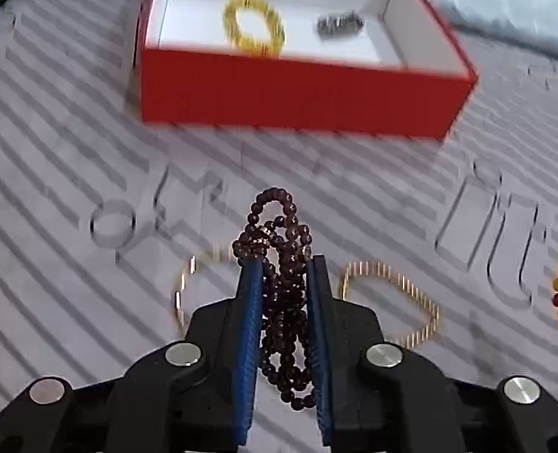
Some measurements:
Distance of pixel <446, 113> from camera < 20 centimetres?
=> No.
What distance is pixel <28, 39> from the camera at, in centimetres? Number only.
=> 30.7
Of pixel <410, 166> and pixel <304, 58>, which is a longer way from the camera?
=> pixel <410, 166>
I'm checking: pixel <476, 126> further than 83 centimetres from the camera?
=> No.
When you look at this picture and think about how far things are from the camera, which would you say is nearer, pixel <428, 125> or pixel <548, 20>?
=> pixel <428, 125>
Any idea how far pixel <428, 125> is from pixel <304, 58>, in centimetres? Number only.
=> 11.8
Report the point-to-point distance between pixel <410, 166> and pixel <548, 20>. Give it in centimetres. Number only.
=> 39.3
